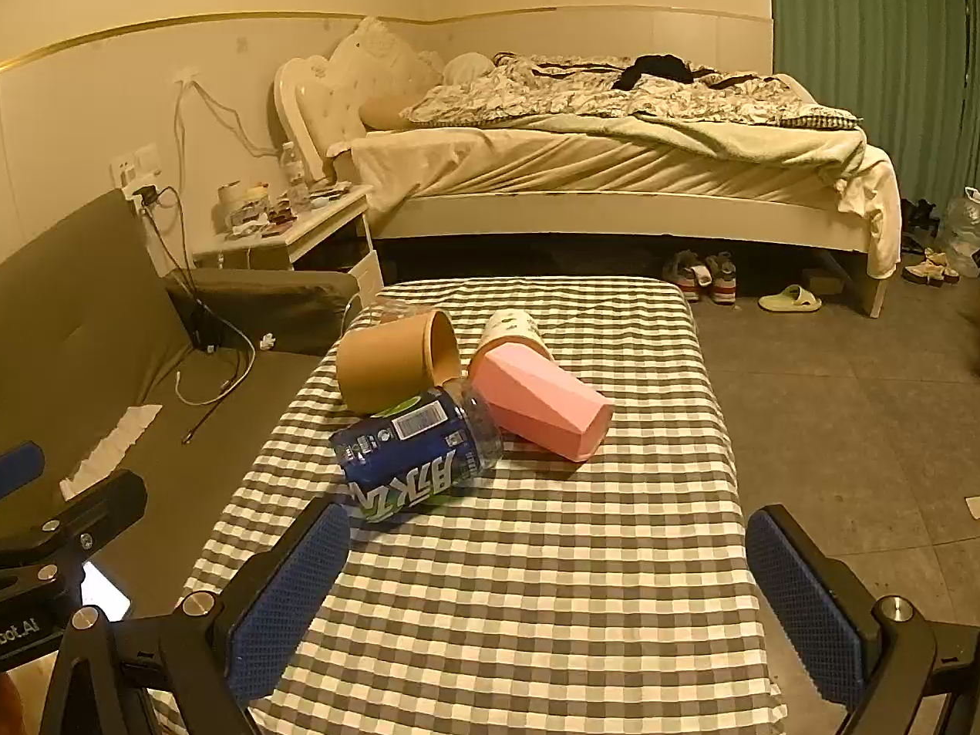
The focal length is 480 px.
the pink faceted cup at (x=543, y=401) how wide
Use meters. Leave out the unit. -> 0.060
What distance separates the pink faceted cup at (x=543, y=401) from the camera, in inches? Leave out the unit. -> 13.1
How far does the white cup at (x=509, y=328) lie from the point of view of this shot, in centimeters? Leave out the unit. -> 39.2
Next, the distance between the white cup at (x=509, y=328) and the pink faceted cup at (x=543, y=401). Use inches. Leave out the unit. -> 3.4
